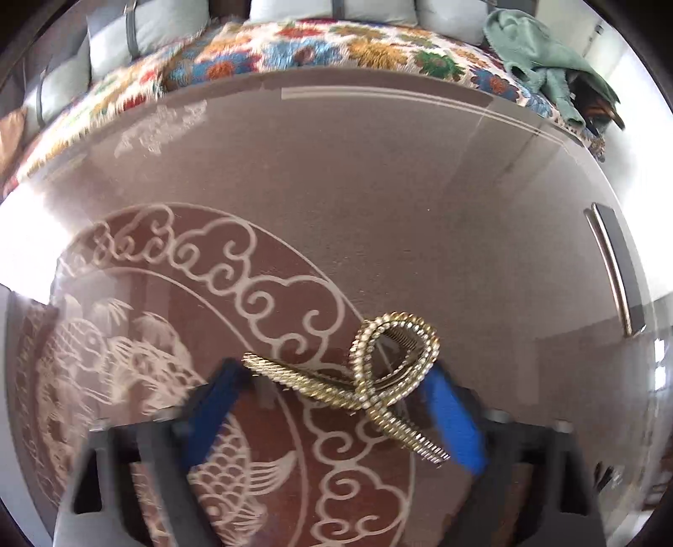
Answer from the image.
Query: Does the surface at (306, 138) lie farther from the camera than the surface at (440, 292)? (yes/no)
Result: yes
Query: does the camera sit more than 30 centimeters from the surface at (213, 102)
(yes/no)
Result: no
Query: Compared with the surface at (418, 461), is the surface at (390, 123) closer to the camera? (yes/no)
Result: no
